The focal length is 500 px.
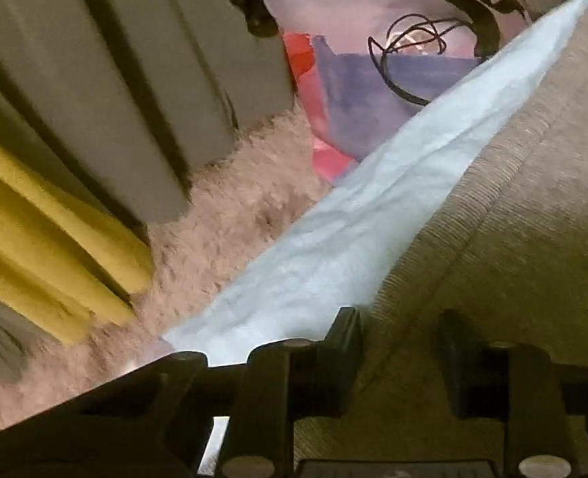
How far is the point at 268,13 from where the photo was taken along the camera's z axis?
0.754 metres

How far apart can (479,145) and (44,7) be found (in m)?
0.675

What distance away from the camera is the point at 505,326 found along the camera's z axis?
0.430ft

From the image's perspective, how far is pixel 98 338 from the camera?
3.019ft

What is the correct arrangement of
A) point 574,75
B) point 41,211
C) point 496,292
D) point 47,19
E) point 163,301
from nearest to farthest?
point 496,292 → point 574,75 → point 47,19 → point 41,211 → point 163,301

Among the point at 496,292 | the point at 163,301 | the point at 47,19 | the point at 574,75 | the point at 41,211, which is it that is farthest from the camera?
the point at 163,301

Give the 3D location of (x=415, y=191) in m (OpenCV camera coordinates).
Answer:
(0.042, -0.017, 0.172)

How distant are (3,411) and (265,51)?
953 millimetres

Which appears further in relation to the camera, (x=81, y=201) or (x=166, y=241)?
(x=166, y=241)

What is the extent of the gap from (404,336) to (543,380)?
0.219ft

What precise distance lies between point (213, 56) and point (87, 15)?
0.235 metres

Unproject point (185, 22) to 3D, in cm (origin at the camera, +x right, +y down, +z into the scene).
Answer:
(-18.5, -33.7, 74.0)

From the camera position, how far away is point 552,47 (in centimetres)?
19.1

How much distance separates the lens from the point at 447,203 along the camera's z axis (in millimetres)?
159

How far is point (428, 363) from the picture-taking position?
5.18 inches

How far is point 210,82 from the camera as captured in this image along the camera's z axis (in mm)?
836

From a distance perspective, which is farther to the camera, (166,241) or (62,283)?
(166,241)

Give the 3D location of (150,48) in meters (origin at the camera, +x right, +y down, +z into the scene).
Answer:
(-0.238, -0.293, 0.735)

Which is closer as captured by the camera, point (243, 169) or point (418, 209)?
point (418, 209)

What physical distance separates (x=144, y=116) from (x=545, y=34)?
0.724 meters

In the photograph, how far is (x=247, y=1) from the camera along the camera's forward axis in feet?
2.454

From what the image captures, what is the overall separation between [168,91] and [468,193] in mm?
732

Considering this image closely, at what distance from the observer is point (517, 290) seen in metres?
0.135
